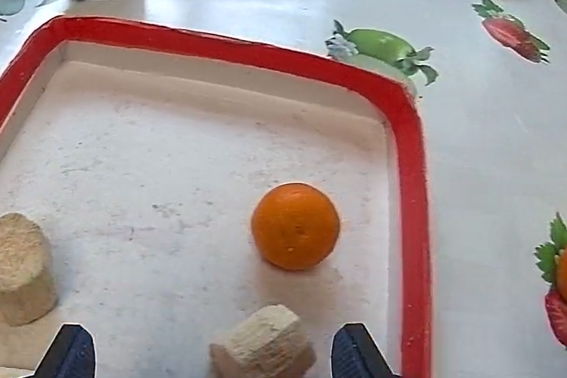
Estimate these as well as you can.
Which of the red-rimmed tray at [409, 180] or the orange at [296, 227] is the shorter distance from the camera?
The orange
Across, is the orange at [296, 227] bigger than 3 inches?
No
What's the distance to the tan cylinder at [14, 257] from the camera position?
7 inches
